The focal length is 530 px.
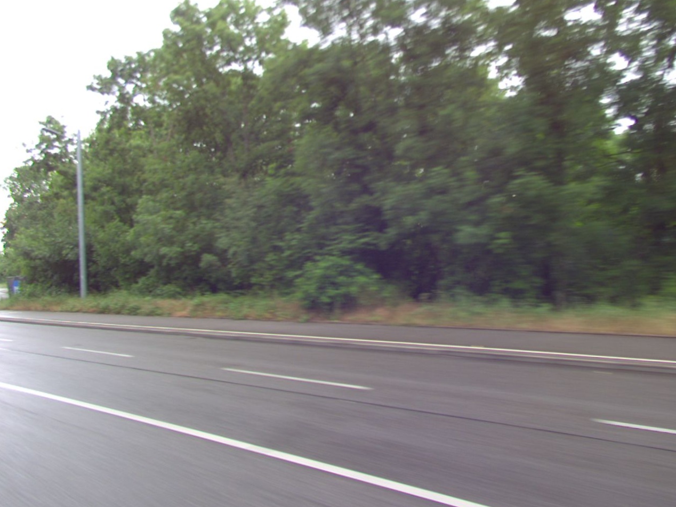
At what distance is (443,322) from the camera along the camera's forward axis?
1372 centimetres

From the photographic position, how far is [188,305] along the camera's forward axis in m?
20.8

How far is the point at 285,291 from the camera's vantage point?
19588 mm

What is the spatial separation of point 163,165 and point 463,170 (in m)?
17.3

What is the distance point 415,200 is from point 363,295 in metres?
3.13

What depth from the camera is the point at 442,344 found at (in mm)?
11124

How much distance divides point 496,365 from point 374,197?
957 centimetres

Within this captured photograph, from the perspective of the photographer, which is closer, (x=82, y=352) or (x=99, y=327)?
(x=82, y=352)

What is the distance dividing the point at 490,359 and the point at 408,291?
7.26 metres

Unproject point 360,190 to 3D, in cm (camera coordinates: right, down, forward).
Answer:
(72, -196, 1699)

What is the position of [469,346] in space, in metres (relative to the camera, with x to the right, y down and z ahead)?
(2.65, 1.81, 10.58)

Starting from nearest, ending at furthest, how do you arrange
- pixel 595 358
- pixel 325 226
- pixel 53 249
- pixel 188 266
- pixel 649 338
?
1. pixel 595 358
2. pixel 649 338
3. pixel 325 226
4. pixel 188 266
5. pixel 53 249

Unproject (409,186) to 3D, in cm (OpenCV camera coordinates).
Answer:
(205, -187, 1532)

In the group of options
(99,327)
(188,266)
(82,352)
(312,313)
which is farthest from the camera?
(188,266)

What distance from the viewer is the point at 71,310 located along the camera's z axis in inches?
1006

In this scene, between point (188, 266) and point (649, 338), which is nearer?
point (649, 338)

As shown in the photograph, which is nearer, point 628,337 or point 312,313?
point 628,337

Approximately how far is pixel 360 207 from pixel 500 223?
4615mm

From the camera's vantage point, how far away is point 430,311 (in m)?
13.9

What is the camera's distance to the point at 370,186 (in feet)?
60.5

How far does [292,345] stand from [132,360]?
372 centimetres

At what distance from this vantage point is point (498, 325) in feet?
42.3

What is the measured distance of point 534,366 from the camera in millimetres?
8892
